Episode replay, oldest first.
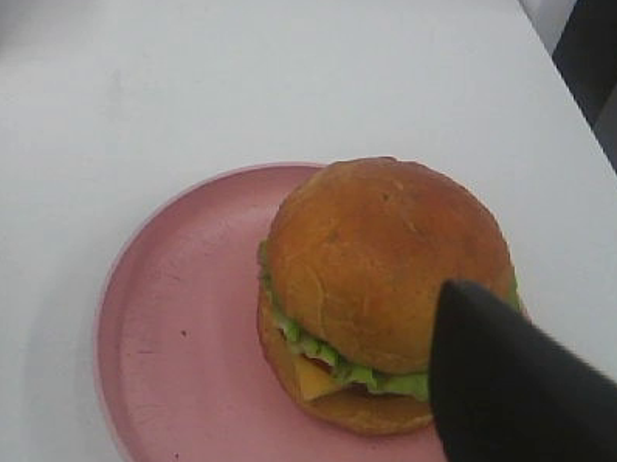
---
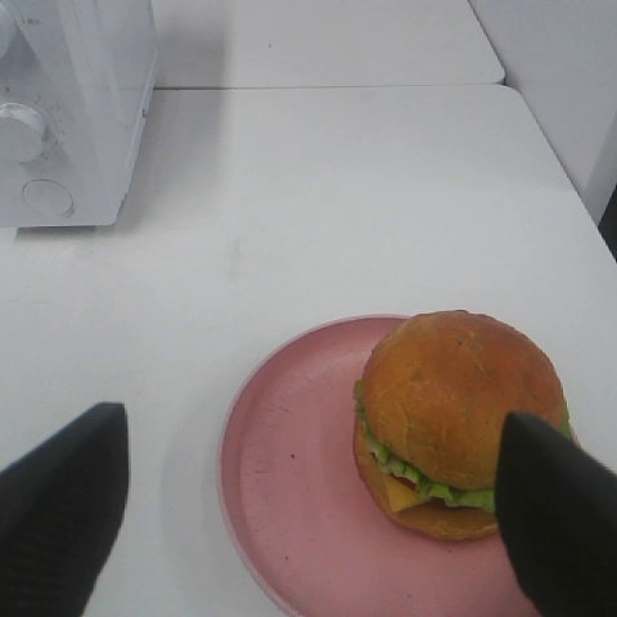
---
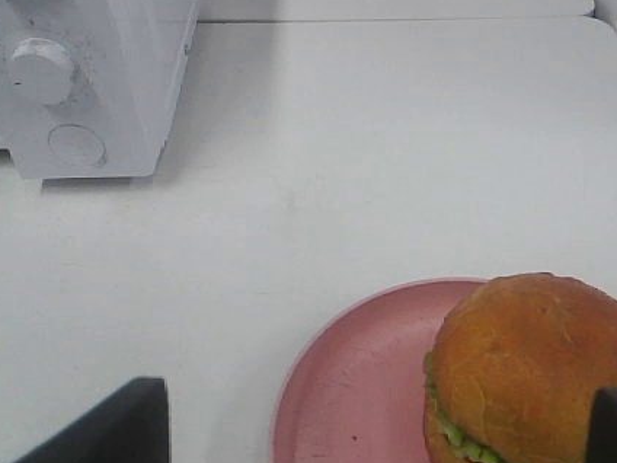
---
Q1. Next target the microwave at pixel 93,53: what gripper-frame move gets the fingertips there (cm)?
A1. 16.8 left / 2.3 up / 35.5 forward

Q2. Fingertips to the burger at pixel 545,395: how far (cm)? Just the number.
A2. 19.3

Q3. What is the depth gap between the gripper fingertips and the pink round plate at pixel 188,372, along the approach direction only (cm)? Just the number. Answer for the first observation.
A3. 20.2

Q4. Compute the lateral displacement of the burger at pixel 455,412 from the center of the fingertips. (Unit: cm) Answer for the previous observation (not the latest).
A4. 6.6 right

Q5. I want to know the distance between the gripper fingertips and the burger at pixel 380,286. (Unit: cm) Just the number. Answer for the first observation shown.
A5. 19.4

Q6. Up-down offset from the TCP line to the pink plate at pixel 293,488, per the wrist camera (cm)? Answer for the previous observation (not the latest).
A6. 16.9 down

